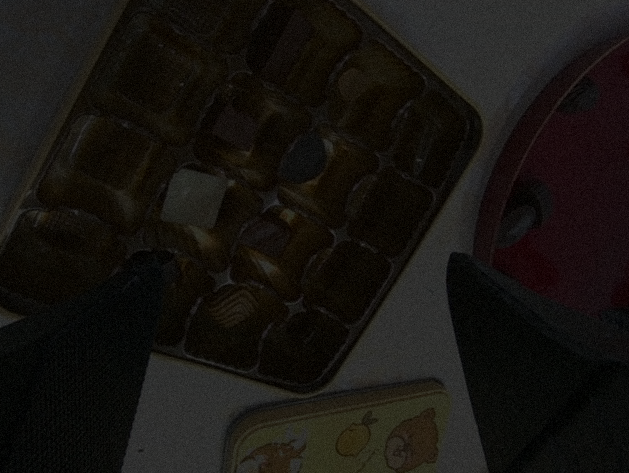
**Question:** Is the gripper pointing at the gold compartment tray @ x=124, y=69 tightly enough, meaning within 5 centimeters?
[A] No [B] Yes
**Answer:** [A]

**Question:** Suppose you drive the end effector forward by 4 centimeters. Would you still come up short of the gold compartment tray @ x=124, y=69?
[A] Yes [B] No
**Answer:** [A]

